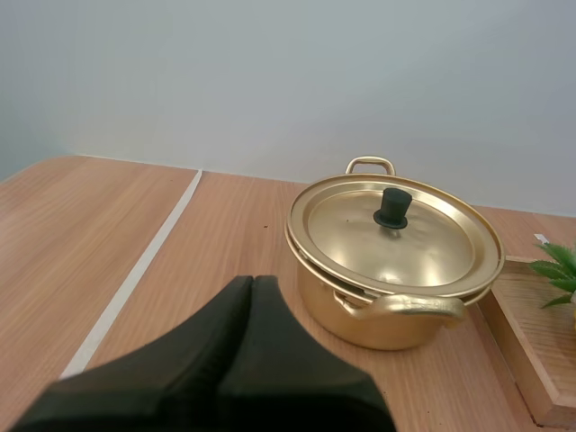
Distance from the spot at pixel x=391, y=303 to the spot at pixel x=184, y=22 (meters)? approximately 0.386 meters
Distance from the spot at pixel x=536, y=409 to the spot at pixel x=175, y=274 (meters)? approximately 0.296 meters
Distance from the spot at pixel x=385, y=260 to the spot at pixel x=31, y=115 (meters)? approximately 0.513 meters
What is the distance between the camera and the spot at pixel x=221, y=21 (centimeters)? approximately 39.7 centimeters
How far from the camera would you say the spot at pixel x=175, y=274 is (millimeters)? approximately 317 millimeters
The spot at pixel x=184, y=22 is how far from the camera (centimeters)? approximately 40.1 centimeters
